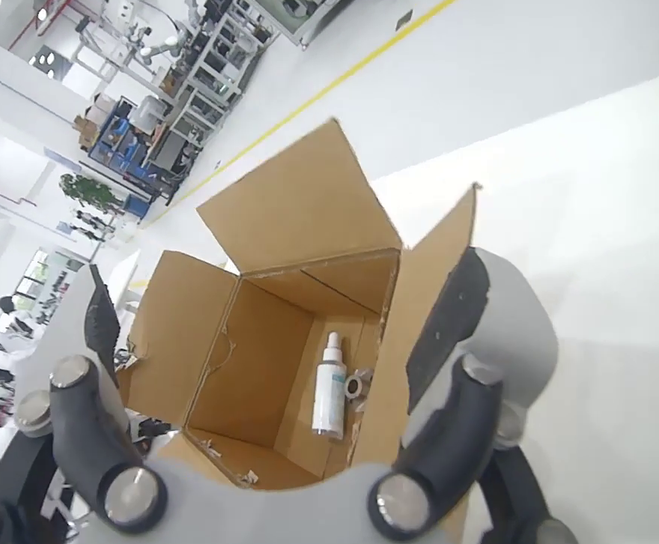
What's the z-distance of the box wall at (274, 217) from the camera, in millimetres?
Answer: 392 mm
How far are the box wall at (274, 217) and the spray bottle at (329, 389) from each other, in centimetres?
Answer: 24.4 cm
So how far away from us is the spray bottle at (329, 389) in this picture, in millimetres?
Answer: 490 mm
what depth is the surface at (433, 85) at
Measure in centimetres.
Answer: 169.1 cm
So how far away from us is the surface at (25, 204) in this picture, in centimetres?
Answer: 653.2 cm
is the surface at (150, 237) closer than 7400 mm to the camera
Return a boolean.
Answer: True
